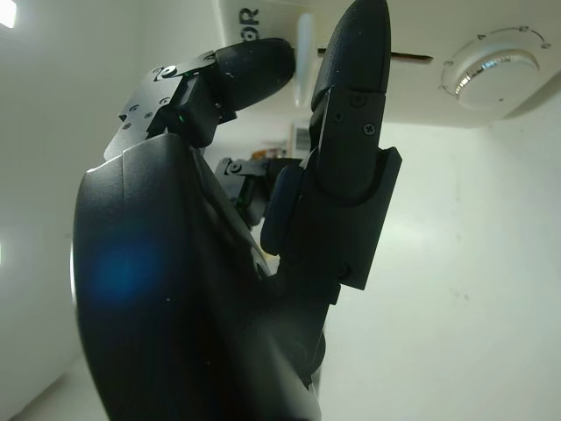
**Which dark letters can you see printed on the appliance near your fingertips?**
The letters "OR"

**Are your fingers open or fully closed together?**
My fingers are partly open, with a gap between the fingertips.

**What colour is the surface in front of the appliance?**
White

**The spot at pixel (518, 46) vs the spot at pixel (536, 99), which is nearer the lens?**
The spot at pixel (518, 46)

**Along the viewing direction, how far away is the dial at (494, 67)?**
11.2 cm

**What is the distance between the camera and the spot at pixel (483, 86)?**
12.0 cm

